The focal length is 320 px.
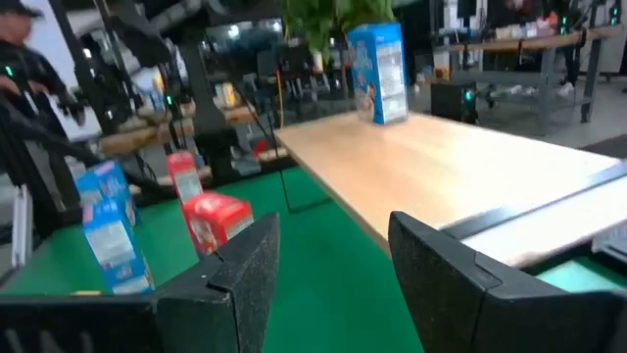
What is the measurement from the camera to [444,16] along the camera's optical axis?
294.4 cm

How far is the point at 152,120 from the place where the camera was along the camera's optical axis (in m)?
1.460

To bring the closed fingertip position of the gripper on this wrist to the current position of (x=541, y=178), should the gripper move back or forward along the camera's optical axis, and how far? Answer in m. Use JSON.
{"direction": "forward", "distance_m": 0.109}

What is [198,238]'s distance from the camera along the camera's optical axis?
0.357 meters

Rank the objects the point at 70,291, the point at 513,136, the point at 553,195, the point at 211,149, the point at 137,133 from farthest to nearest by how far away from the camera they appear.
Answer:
1. the point at 137,133
2. the point at 211,149
3. the point at 70,291
4. the point at 513,136
5. the point at 553,195

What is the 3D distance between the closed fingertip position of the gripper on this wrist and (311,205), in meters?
0.395

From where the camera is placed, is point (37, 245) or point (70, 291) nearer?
point (70, 291)

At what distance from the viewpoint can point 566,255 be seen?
0.160m

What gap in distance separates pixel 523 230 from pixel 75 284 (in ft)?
1.624

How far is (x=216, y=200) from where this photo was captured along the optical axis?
0.335m

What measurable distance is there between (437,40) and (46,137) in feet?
10.659

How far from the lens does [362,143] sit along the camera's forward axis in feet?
1.159

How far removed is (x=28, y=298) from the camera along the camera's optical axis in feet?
0.114

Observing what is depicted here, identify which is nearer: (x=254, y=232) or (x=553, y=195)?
(x=254, y=232)

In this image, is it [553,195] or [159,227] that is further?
[159,227]

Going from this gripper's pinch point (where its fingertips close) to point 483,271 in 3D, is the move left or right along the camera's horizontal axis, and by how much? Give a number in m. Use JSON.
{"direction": "right", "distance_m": 0.025}

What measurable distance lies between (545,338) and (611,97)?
397.4 centimetres

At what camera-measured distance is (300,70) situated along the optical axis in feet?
9.957

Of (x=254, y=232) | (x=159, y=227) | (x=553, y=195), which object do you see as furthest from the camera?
(x=159, y=227)

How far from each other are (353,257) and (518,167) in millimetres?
200

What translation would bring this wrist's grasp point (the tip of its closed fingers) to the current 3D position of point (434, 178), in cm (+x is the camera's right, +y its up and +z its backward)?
(8.2, 1.5, -13.5)

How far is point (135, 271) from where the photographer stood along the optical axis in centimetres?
36.8

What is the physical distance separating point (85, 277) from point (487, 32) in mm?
3072

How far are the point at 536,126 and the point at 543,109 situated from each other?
254 mm

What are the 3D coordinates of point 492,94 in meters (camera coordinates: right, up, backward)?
(1.529, 0.683, -2.713)

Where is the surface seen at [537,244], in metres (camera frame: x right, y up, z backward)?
(0.110, -0.034, -0.156)

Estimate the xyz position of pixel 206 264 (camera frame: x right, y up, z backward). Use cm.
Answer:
(-2.3, -1.9, -6.8)
